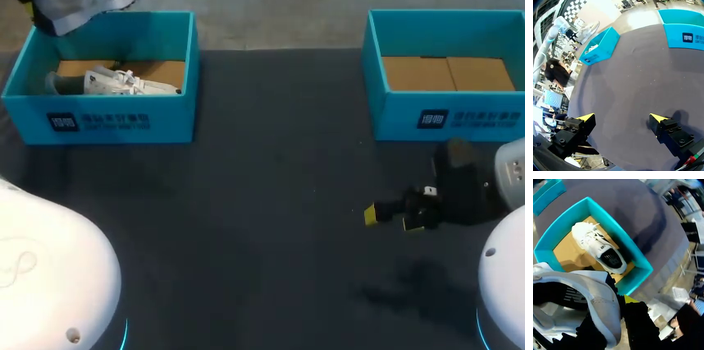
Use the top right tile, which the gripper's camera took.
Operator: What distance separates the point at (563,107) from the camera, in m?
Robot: 2.80 metres
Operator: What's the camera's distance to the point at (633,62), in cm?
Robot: 39 centimetres
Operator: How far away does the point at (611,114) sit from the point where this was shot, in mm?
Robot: 353 millimetres
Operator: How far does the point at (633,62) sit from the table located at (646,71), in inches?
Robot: 4 inches
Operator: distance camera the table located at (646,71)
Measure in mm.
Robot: 326 millimetres
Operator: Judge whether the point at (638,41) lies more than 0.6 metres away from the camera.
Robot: no
